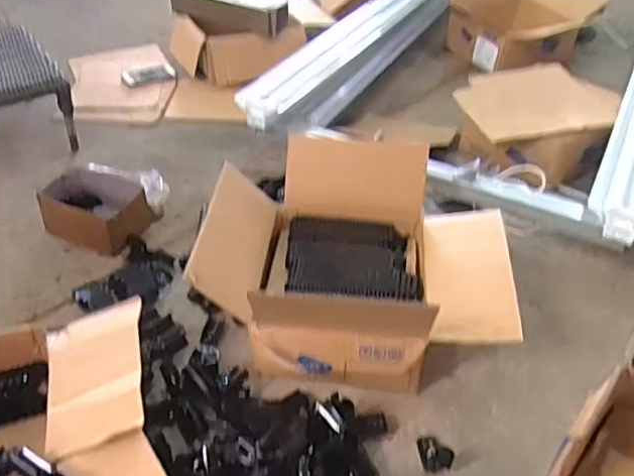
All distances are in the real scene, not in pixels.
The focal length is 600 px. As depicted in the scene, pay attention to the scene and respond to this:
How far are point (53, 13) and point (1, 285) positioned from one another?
137.6 centimetres

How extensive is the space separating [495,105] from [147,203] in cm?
84.5

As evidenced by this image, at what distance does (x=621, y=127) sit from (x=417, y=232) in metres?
0.486

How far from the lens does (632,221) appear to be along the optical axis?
1053mm

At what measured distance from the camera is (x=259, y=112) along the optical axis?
4.257 ft

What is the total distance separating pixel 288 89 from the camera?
1.354 meters

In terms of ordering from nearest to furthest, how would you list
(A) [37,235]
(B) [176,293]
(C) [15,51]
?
(B) [176,293] → (A) [37,235] → (C) [15,51]

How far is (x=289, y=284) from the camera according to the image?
1.033 metres

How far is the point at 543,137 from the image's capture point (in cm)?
139.5

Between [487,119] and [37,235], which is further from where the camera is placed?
[487,119]

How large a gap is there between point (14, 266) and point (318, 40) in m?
0.915

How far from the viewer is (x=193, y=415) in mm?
926

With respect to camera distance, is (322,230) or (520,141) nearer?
(322,230)

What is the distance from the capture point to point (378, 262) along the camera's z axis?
3.532 ft

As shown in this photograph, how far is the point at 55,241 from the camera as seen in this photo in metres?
1.237

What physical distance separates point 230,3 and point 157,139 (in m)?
0.493

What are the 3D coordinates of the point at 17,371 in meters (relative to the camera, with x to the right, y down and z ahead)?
(-0.476, 0.213, 0.931)

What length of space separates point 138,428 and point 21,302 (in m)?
0.515

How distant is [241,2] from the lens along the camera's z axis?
174.2 centimetres

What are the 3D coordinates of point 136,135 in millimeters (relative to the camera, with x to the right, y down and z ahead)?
(-473, -268, 1553)

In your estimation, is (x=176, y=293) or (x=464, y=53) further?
(x=464, y=53)

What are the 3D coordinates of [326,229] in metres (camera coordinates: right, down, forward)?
(0.017, -0.016, 1.155)

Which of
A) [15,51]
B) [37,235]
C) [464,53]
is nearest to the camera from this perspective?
[37,235]
